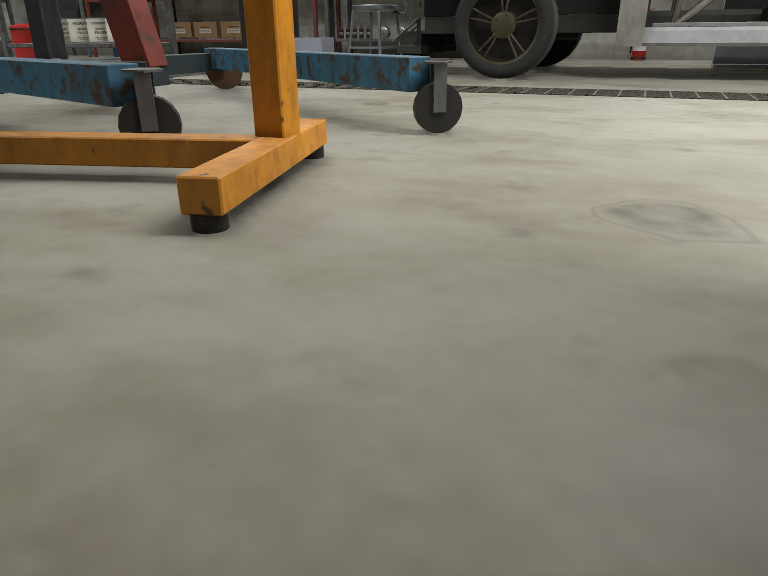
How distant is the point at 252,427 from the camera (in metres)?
0.473

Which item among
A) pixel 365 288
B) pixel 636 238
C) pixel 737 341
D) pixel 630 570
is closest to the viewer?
pixel 630 570

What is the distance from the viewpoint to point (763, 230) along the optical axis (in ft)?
3.054

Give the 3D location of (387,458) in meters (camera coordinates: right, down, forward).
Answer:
(0.003, 0.124, 0.437)

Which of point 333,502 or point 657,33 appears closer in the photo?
point 333,502

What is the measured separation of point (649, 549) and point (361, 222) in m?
0.706

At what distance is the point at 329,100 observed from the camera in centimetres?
279.8

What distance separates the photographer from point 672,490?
0.405 metres

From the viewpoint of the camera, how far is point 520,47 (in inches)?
153.25

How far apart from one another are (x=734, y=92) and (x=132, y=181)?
9.649 feet

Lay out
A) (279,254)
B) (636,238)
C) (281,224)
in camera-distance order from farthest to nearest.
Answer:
1. (281,224)
2. (636,238)
3. (279,254)

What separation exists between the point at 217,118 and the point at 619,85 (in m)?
2.398

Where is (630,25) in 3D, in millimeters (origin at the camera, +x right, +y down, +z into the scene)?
(1533, -1633, 3749)

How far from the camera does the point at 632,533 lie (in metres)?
0.370

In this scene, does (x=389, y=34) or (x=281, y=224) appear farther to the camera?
(x=389, y=34)

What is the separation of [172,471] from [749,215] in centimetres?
98.9

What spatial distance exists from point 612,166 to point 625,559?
3.879 feet

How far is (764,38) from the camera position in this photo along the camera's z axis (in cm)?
353.3

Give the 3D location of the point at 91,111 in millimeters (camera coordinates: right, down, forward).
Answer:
(-1191, -718, 2454)

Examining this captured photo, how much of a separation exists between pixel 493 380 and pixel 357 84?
67.19 inches

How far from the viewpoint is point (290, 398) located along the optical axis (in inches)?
20.08

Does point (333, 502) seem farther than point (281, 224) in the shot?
No

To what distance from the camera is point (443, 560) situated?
0.352 m
